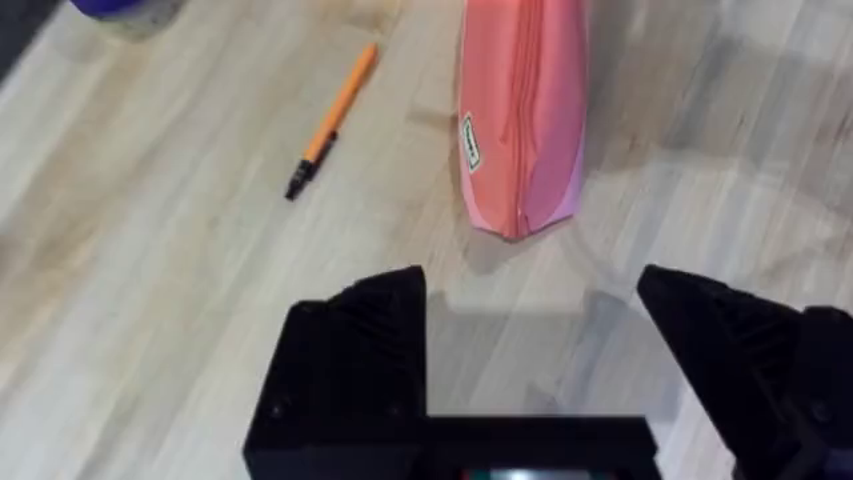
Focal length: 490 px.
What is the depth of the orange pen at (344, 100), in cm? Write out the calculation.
True size ≈ 14.6 cm
Edge pixels: (289, 199), (377, 44)
Size in pixels = sqrt((377 - 289)^2 + (199 - 44)^2) = 178 px
Depth = focal length * true size / size in pixels = 490 * 14.6 / 178 = 40.2 cm
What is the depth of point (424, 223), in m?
0.361
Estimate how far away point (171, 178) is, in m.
0.397
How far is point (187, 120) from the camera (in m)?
0.409
